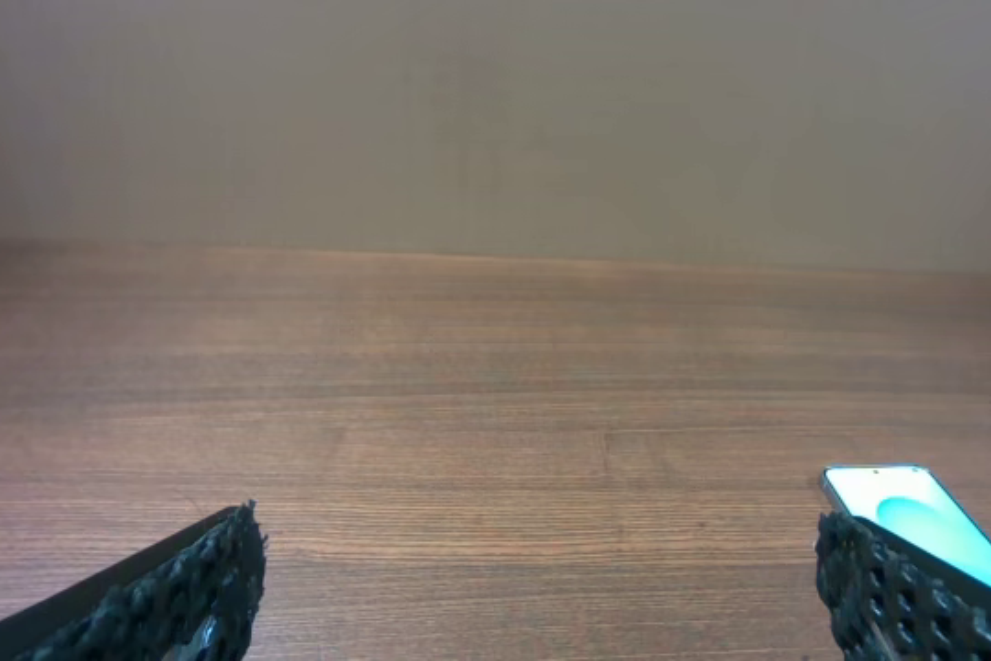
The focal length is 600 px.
In the pointing direction, the distance still to close between the jaws and the phone is 0.197 metres.
I need to move sideways to line up with the phone, and the move is 0.200 metres right.
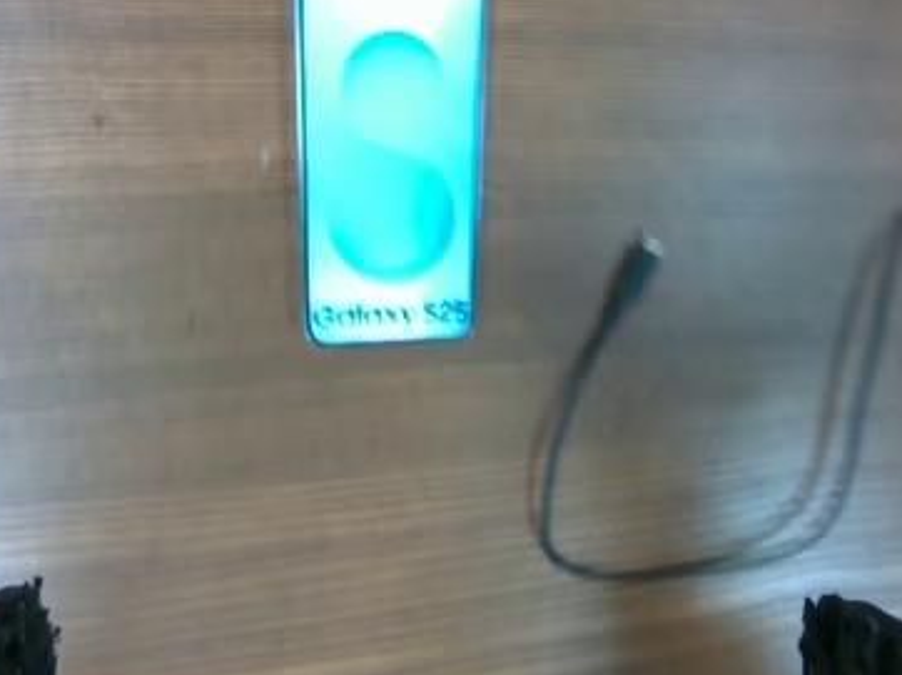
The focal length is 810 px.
In the pointing direction, the distance still to close between the jaws and the phone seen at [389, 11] is 0.249 metres.
I need to move sideways to line up with the phone, and the move is 0.020 metres left.
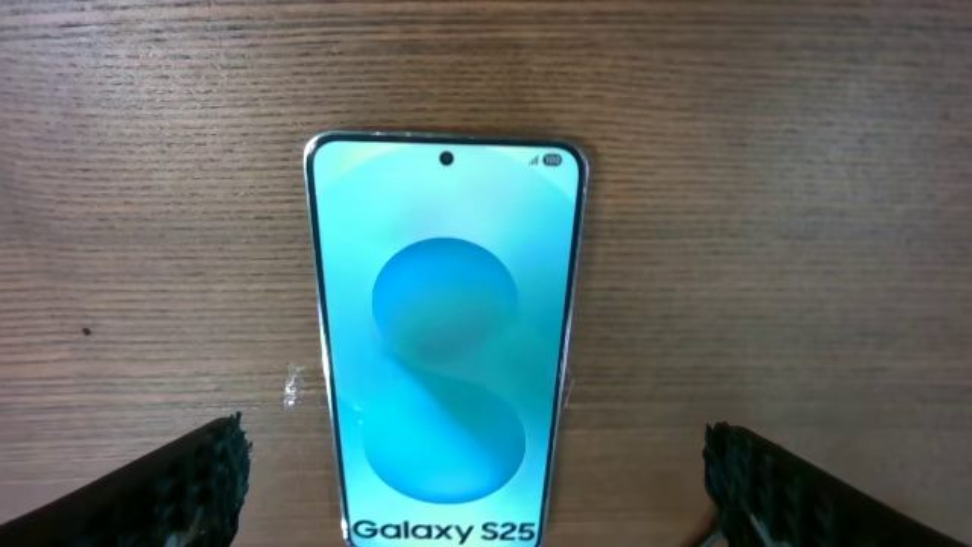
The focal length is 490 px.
In the pointing direction, the distance still to close between the jaws and the phone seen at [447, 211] is 0.050 metres.
I need to move sideways to line up with the phone, and the move is 0.010 metres left.
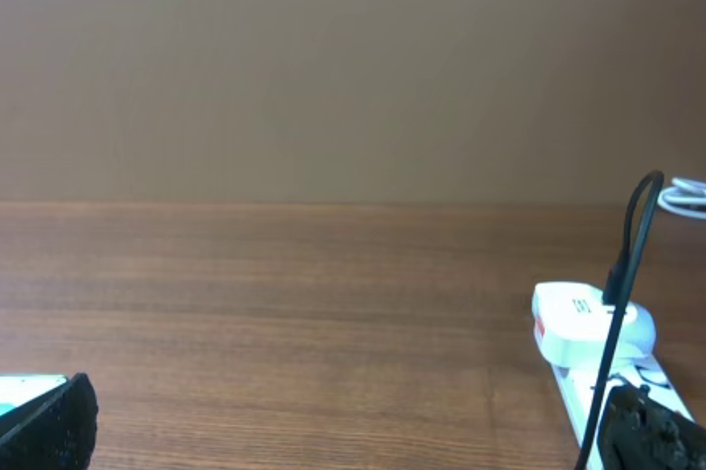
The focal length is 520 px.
In the pointing direction, the distance still to close between the jaws and the phone is 0.198 metres.
I need to move sideways to line up with the phone, and the move is 0.237 metres left.
